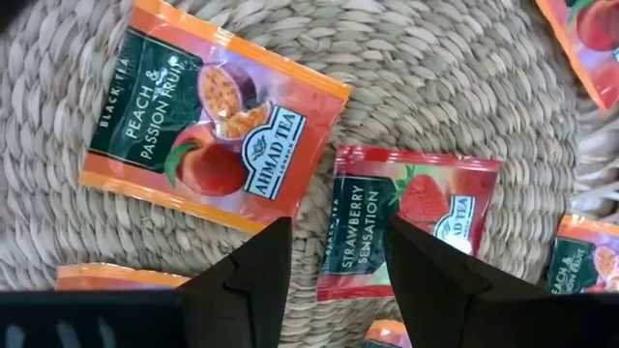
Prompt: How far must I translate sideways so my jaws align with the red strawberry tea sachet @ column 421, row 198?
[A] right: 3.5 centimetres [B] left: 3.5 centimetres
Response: A

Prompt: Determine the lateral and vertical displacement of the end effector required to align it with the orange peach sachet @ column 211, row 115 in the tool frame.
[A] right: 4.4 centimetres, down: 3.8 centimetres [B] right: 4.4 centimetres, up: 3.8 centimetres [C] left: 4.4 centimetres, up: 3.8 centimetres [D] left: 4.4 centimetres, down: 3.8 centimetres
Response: C

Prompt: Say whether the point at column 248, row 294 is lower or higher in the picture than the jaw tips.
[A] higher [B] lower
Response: B

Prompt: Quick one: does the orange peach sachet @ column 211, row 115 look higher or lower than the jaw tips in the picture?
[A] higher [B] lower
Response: A

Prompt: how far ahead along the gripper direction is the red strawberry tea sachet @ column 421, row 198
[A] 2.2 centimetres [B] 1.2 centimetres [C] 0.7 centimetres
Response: A

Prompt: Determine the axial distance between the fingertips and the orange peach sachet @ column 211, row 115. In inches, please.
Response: 0.4 inches

